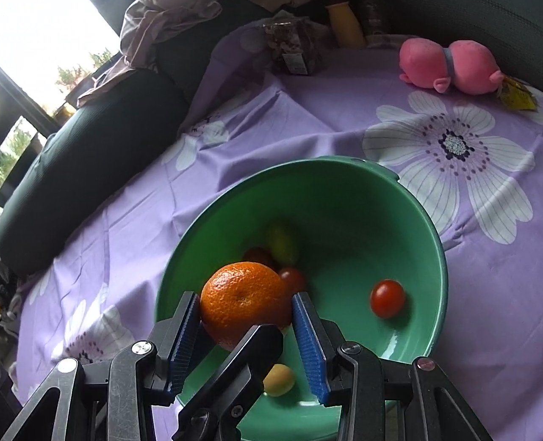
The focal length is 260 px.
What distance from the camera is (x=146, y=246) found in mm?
354

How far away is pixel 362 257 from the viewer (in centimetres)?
20.9

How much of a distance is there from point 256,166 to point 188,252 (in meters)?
0.149

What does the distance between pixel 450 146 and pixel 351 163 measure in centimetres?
18.1

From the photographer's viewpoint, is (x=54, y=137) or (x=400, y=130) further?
(x=54, y=137)

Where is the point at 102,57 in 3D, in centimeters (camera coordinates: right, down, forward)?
(-78.1, -80.7, 87.8)

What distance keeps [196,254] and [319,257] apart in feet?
0.366

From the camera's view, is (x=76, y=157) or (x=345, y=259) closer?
(x=345, y=259)

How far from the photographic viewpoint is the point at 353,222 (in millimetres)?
210

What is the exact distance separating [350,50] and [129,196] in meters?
0.567

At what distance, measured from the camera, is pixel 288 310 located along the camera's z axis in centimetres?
11.2

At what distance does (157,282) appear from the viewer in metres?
0.271

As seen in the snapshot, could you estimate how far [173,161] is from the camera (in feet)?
1.502

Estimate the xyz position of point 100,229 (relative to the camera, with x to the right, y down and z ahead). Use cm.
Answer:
(-35.0, 1.5, 45.6)

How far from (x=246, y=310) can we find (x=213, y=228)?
136 mm

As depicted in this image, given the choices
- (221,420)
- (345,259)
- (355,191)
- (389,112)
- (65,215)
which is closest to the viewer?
(221,420)

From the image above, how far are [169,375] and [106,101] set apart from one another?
2.033ft

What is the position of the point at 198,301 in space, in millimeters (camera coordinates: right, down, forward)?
(-33, 37, 111)

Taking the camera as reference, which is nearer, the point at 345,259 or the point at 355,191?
the point at 355,191

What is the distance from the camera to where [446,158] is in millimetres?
247

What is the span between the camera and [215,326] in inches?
4.10

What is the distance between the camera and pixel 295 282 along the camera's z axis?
0.702ft

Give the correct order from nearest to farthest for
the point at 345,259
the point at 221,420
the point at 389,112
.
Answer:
the point at 221,420 < the point at 345,259 < the point at 389,112
